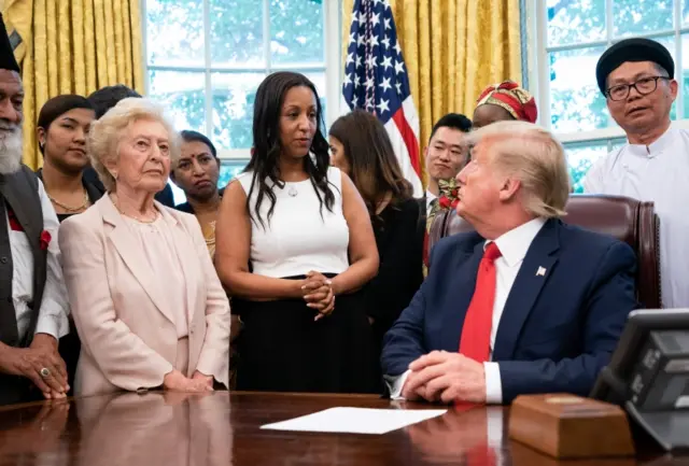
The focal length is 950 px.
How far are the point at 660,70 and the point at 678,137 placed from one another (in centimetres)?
24

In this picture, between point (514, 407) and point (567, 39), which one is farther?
point (567, 39)

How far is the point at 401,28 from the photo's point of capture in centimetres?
610

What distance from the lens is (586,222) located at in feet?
7.89

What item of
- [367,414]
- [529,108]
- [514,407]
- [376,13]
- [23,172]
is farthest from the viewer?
[376,13]

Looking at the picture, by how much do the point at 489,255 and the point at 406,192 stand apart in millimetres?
1546

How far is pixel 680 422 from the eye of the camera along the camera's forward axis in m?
1.32

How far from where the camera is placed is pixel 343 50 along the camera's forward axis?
614 cm

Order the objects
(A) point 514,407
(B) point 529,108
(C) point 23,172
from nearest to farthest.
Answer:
(A) point 514,407
(C) point 23,172
(B) point 529,108

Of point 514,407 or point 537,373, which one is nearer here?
point 514,407

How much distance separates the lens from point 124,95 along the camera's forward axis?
3.86m

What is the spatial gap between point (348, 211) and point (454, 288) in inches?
43.3

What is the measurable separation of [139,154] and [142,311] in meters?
0.52

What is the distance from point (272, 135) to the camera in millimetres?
3318

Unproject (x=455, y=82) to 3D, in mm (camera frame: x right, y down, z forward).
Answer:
(701, -948, 5961)

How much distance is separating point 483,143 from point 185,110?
14.1 feet

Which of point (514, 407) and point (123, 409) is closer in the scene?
point (514, 407)

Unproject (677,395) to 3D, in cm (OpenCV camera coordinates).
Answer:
(46, 23, 132)

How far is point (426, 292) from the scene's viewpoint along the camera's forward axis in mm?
2369

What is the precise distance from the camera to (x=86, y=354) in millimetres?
2814

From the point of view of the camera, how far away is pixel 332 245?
321 centimetres

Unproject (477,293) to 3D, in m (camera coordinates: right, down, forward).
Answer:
(0.31, 0.14, 2.22)

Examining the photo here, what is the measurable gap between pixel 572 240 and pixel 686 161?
3.87 ft
